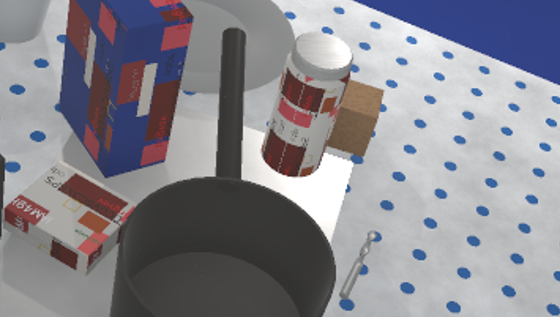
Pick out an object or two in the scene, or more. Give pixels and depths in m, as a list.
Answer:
- jar [306, 104]: 0.989 m
- box [122, 60]: 0.912 m

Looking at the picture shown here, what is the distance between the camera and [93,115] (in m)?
0.99

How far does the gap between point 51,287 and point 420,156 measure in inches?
16.28

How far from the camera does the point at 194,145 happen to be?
1064 mm

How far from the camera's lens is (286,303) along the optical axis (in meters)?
0.94

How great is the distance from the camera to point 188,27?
3.035 feet

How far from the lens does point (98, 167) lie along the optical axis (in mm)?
1014

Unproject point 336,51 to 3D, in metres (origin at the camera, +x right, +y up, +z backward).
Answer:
(0.052, 0.098, -0.985)

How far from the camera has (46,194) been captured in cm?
94.4

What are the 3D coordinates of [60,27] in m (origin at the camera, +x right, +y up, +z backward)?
(-0.225, 0.135, -1.149)

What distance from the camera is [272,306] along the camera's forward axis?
3.075ft

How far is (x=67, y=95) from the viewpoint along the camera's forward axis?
103.2cm
